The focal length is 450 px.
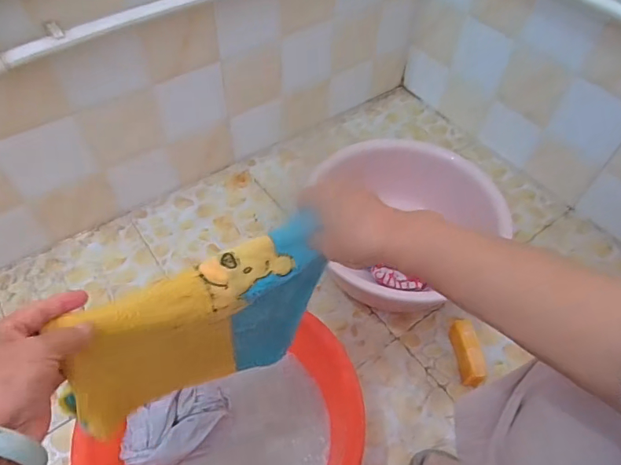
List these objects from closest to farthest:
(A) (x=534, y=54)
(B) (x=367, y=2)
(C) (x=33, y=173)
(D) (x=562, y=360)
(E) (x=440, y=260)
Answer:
(D) (x=562, y=360) < (E) (x=440, y=260) < (C) (x=33, y=173) < (A) (x=534, y=54) < (B) (x=367, y=2)

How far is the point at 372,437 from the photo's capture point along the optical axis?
767 millimetres

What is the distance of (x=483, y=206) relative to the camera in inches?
33.48

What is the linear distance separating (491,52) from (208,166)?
0.712m

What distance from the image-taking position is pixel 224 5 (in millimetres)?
813

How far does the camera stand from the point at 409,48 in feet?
3.888

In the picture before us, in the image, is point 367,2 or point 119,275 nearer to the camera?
point 119,275

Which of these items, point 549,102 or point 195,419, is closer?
point 195,419

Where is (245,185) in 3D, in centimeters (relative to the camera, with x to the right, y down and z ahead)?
(-15.7, -11.3, 109.0)

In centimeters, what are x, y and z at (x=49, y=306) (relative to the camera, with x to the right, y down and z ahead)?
(-21.6, 6.1, 37.1)

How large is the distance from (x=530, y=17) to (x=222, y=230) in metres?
0.782

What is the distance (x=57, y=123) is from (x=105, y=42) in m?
0.175

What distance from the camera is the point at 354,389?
0.680 m

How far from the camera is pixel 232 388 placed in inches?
30.09

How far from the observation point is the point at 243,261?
451mm

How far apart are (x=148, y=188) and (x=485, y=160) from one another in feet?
2.700

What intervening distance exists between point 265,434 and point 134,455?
19.6 centimetres

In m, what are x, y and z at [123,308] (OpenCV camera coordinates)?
(-0.167, 0.067, 0.400)

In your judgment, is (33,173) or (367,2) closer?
(33,173)

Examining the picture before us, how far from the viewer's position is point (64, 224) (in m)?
0.963

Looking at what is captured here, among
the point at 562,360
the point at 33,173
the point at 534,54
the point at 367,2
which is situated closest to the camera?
the point at 562,360

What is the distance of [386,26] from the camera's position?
112.2 cm

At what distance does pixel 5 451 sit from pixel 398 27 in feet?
3.773
